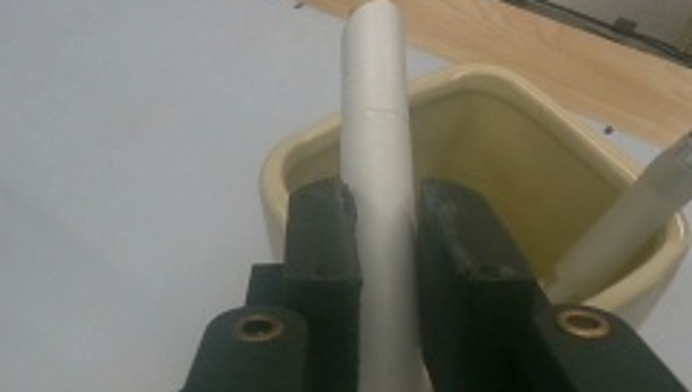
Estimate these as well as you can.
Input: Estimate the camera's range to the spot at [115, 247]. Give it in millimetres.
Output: 276 millimetres
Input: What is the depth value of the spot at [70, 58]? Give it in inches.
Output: 14.4 inches
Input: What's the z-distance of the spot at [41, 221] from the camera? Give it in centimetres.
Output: 28.6 centimetres
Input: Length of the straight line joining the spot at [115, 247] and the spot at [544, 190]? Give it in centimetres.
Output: 18.9 centimetres
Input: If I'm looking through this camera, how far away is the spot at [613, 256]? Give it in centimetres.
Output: 14.3 centimetres
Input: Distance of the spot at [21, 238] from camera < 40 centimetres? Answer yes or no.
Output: yes
